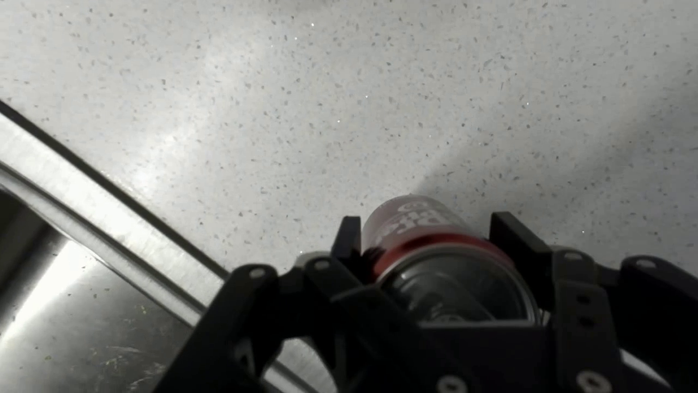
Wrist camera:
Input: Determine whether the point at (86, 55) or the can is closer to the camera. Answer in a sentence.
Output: The can sits closer.
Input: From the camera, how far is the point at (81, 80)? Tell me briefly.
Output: 24.7 cm.
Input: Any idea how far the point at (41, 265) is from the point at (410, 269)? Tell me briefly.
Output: Straight line: 26.8 cm.
